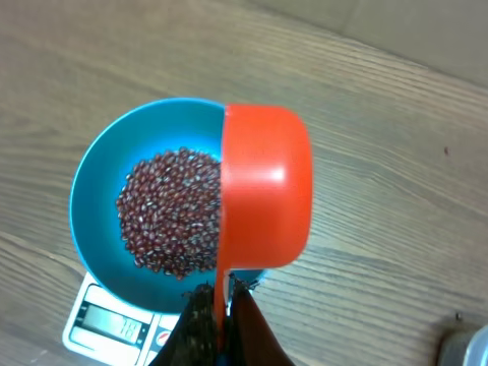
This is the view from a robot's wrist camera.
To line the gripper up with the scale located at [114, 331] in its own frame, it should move 107 mm left and 179 mm down.
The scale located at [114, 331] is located 253 mm from the end effector's fingertips.
